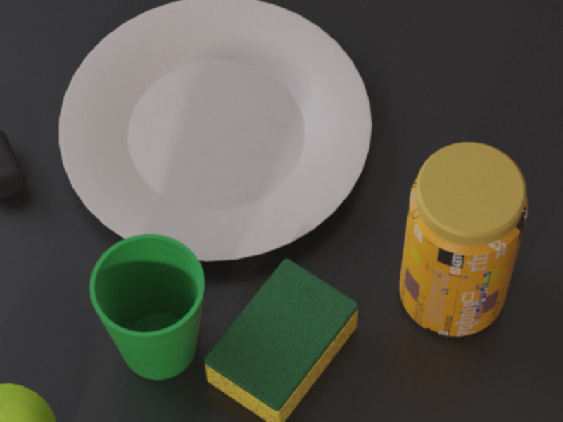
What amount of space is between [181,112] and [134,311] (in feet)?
0.570

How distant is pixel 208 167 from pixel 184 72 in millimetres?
87

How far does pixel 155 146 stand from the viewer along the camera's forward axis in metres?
1.138

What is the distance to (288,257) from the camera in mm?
1096

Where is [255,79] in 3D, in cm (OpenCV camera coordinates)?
(-2.0, -10.0, 116.6)

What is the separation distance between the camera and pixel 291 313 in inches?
40.73

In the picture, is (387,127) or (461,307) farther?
(387,127)

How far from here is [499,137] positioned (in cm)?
114.2

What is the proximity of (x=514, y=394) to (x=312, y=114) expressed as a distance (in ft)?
0.852

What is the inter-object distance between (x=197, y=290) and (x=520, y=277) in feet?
0.783

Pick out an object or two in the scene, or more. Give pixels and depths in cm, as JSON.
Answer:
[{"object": "plate", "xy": [215, 126], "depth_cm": 114.5}, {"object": "sponge", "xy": [281, 342], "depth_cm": 102.4}]

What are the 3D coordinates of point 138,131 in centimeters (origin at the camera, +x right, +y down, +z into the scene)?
(-10.6, -5.9, 114.4)

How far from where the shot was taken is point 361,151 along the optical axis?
3.663ft

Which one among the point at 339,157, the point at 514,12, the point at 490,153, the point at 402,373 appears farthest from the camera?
the point at 514,12

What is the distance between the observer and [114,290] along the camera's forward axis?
1.020m

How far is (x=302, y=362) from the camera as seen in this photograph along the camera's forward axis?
1017 mm

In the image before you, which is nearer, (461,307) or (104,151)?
(461,307)

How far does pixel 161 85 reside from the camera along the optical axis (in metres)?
1.164
